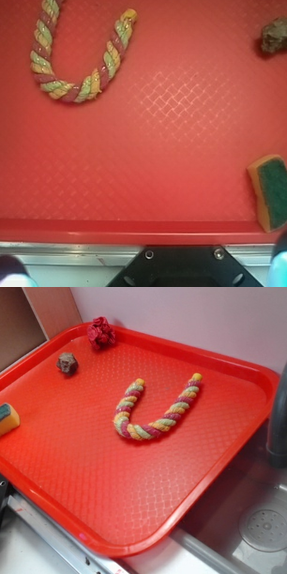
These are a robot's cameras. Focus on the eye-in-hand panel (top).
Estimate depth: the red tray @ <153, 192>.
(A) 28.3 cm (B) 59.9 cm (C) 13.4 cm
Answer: (A) 28.3 cm
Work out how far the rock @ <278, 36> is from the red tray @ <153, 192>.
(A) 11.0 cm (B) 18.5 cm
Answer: (B) 18.5 cm
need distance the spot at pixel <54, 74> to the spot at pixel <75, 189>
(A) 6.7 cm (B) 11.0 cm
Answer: (B) 11.0 cm
